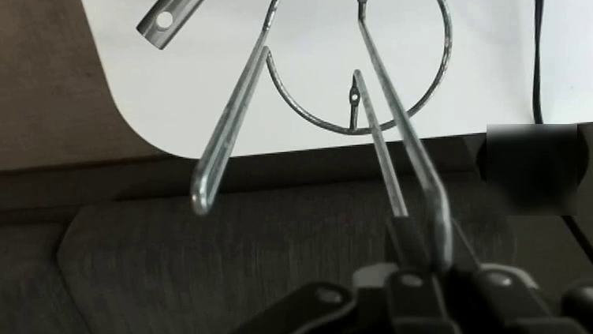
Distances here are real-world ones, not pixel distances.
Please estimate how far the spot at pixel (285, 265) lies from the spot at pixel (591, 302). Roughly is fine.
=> approx. 93 cm
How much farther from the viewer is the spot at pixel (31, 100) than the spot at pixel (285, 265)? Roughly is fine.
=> approx. 32 cm
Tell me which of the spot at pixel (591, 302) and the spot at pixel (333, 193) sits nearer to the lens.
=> the spot at pixel (591, 302)
